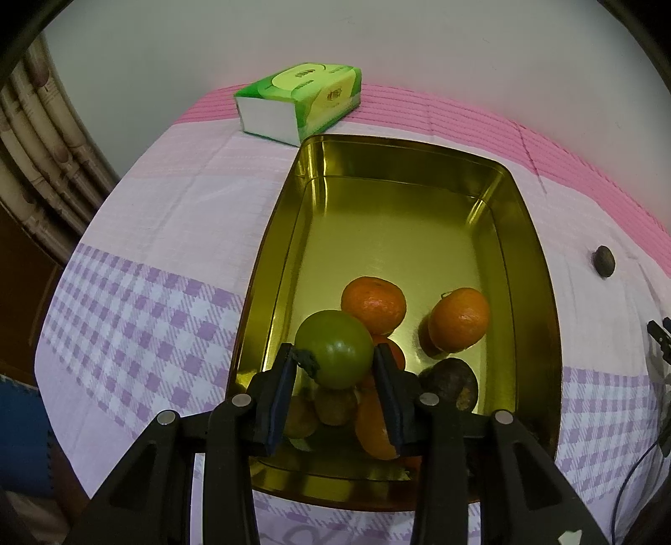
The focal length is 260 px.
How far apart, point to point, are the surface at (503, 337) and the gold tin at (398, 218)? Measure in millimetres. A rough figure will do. 124 mm
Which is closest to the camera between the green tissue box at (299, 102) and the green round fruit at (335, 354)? the green round fruit
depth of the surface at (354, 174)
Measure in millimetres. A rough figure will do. 216 mm
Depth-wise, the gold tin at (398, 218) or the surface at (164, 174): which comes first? the gold tin at (398, 218)
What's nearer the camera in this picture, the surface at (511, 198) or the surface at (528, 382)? the surface at (528, 382)
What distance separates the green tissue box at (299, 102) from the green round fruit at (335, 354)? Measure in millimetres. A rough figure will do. 231 mm
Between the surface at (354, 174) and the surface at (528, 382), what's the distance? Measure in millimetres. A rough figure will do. 217 mm
